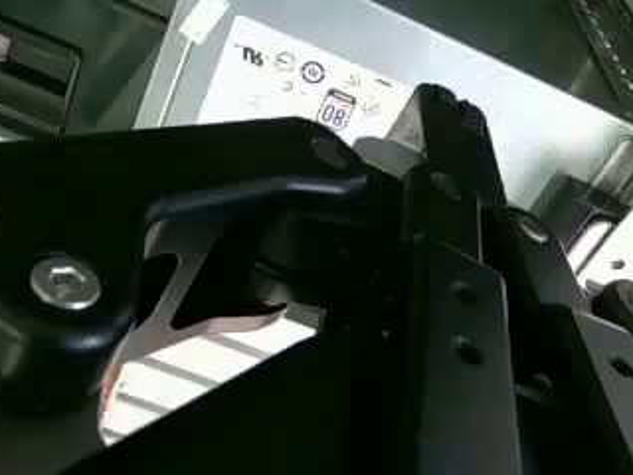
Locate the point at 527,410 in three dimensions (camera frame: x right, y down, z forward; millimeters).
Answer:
(25, 20, 91)

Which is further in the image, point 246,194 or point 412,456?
point 246,194

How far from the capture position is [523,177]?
0.228 m

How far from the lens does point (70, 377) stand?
0.074m

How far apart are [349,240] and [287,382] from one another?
3.6cm

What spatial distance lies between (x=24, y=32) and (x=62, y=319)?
0.174 meters

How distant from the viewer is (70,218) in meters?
0.084

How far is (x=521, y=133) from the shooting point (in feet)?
0.722

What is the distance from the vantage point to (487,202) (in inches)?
4.94

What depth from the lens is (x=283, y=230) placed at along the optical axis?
11.1cm

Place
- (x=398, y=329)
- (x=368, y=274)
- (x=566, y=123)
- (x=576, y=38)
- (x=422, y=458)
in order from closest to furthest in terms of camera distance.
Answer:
(x=422, y=458) < (x=398, y=329) < (x=368, y=274) < (x=566, y=123) < (x=576, y=38)

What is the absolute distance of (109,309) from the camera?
7.6 centimetres

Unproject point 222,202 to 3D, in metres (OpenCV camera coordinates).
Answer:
(-0.012, -0.004, 0.100)

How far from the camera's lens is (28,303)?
7.3 cm

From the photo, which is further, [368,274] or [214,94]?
[214,94]

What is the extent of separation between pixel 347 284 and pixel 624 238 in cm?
13.4

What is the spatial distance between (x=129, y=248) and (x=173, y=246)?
0.015 meters

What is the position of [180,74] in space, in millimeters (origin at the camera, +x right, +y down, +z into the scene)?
(-38, -46, 221)

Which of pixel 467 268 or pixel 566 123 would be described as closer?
pixel 467 268

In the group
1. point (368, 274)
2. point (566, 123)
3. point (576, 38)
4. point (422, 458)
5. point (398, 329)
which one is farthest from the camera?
point (576, 38)

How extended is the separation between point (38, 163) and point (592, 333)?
69mm

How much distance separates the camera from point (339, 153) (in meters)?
0.119

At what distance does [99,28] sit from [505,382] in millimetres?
302
